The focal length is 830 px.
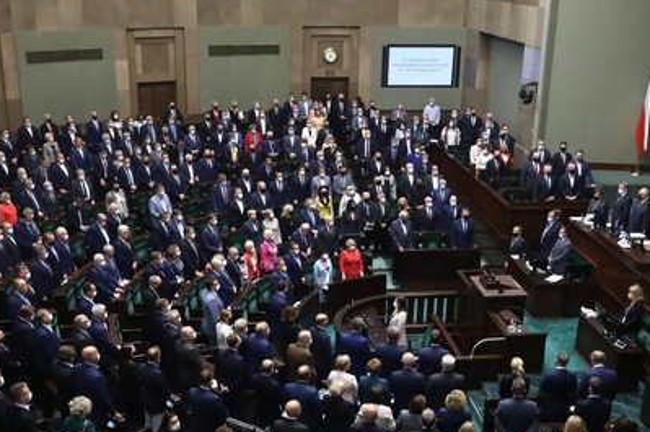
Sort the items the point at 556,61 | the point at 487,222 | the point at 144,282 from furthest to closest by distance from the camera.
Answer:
the point at 556,61 > the point at 487,222 > the point at 144,282

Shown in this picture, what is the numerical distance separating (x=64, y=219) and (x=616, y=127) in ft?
42.6

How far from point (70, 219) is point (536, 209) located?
27.4ft

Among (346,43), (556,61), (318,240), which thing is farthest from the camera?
(346,43)

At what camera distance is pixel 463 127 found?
68.4ft

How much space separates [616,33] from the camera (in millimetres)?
19422

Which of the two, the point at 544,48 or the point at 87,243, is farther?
the point at 544,48

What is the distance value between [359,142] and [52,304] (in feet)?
35.2

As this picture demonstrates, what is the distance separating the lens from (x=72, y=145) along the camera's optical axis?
17.8 meters

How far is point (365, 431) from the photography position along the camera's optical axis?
22.3 feet

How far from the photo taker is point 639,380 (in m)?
10.3

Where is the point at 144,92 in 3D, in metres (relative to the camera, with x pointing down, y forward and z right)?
(-3.48, 23.82, -5.11)

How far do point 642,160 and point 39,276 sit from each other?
14.7m

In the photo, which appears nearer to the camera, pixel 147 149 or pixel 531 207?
pixel 531 207

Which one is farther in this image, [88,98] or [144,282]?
[88,98]

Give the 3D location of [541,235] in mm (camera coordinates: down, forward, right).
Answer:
(364, 14987, 3948)

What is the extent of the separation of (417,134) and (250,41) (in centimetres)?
694

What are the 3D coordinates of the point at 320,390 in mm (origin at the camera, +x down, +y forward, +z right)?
(1966, 9206, -54)

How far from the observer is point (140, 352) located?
9.65 meters

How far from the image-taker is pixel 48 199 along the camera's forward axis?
14.6m

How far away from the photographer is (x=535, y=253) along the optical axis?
526 inches

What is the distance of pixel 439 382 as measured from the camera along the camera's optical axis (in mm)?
7845

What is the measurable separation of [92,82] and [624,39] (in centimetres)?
1362
